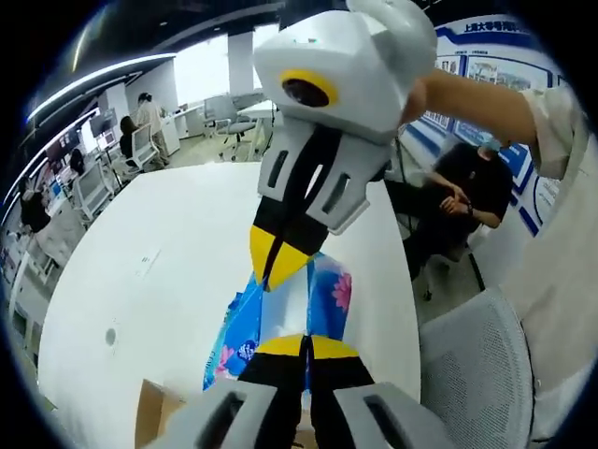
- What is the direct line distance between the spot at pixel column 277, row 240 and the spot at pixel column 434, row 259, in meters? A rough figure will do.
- approx 1.60 meters
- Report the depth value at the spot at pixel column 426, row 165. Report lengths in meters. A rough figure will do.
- It's 2.07 meters away.
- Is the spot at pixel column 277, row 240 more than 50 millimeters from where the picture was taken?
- yes
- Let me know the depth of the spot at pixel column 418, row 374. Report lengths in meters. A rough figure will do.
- That's 0.23 meters.
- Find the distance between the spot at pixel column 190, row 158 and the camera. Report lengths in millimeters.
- Close to 2590 millimeters.
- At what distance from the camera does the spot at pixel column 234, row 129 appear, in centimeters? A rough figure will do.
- Maybe 216 centimeters.
